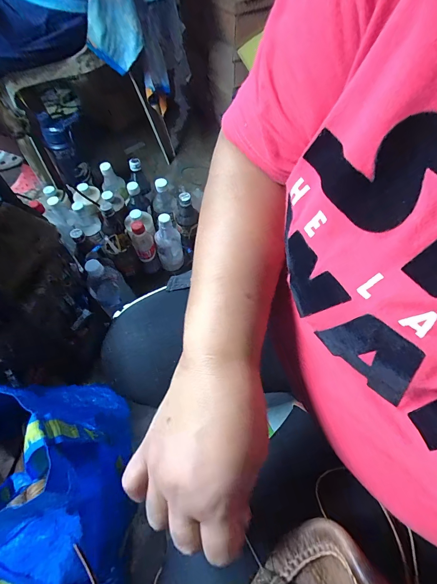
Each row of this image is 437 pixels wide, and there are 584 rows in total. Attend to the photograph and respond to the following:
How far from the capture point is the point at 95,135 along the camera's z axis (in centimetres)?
103.9

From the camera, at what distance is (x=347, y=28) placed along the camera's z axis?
0.457ft

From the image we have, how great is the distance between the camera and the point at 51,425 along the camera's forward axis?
311 millimetres

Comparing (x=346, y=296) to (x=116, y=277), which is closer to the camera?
(x=346, y=296)

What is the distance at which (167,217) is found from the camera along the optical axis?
2.433 feet

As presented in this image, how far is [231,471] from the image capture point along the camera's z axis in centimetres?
17.8

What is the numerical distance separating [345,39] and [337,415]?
0.234 metres

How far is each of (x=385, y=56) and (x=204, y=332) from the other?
16.7 cm

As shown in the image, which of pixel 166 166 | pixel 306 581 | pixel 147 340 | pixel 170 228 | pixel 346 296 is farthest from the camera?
pixel 166 166

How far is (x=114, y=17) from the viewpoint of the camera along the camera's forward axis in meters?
0.678

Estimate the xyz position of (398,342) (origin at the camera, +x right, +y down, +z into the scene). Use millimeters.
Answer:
(82, 23, 139)

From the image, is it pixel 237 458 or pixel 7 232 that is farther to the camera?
pixel 7 232

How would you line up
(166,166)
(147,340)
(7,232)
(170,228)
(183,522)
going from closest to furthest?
(183,522) < (147,340) < (7,232) < (170,228) < (166,166)

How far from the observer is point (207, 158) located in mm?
1108

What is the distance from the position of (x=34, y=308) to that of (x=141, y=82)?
0.723 meters

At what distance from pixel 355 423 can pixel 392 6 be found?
22.4 centimetres

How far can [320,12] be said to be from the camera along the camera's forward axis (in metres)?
0.146

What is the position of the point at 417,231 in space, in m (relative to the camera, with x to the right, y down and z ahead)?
(0.083, -0.025, 0.127)

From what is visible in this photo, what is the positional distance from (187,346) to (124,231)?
58.8cm

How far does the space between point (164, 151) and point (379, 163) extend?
1.091 meters

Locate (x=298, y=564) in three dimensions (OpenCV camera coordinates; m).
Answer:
(0.055, 0.185, 0.207)

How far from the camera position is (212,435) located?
18.5 centimetres

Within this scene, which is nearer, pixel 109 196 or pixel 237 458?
pixel 237 458
